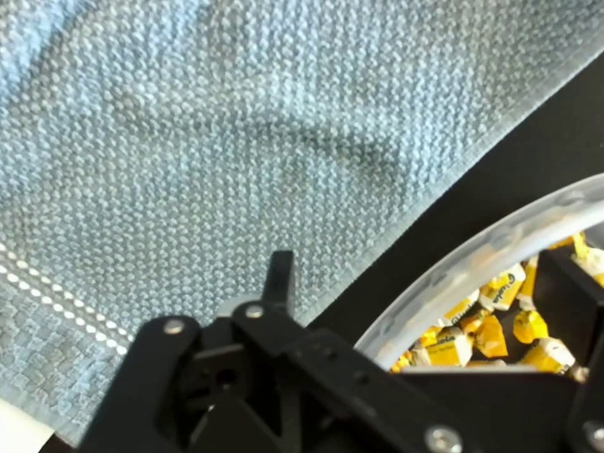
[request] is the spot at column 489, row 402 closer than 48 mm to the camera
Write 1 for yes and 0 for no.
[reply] 0
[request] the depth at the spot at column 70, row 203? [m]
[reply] 0.201 m
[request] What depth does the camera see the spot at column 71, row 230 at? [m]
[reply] 0.206 m
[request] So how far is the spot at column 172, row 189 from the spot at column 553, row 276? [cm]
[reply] 15.0 cm
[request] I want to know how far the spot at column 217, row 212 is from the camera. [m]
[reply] 0.201 m
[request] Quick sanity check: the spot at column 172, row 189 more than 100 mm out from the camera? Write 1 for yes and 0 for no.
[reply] 1
